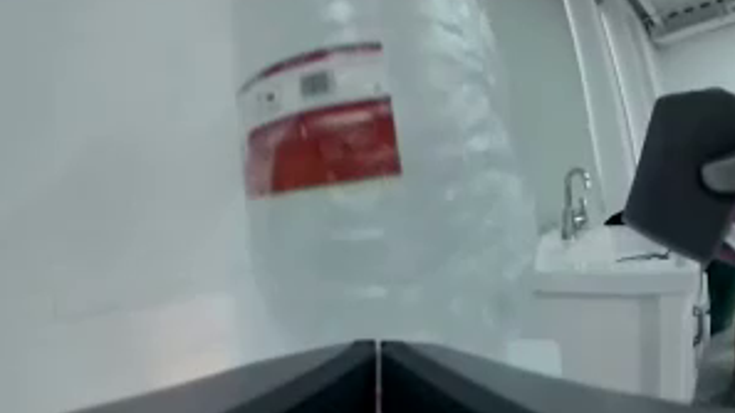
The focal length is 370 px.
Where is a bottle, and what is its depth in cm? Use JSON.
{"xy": [392, 221], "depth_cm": 25.1}
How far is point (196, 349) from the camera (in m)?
0.485
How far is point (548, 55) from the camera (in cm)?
200.4
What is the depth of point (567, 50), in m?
2.306
